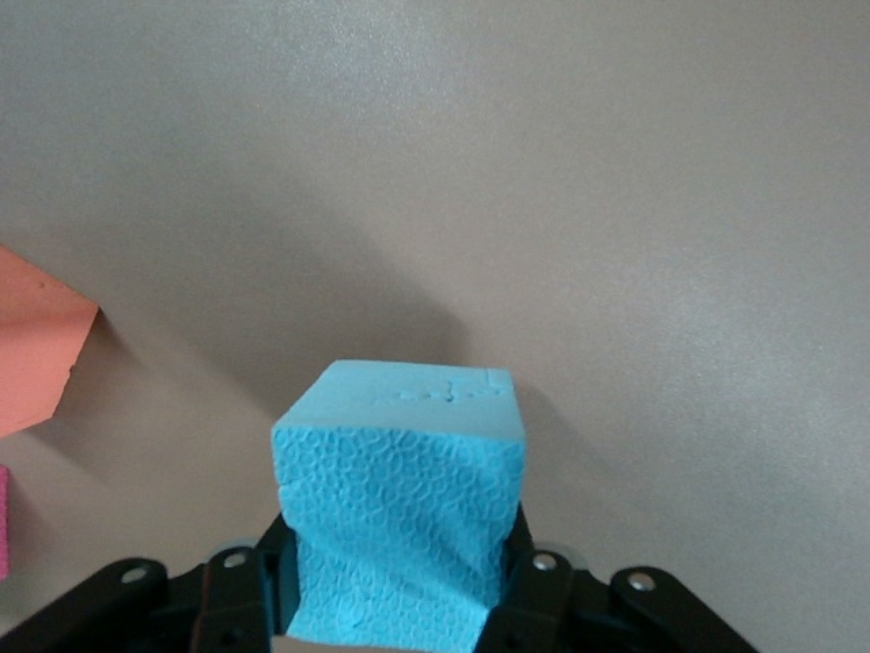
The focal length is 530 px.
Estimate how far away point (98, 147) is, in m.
0.20
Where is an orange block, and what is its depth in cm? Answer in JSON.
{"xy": [46, 320], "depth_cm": 19.3}
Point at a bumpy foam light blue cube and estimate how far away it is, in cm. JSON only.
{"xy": [400, 456], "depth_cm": 11.9}
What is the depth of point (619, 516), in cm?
21.8
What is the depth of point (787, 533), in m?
0.21
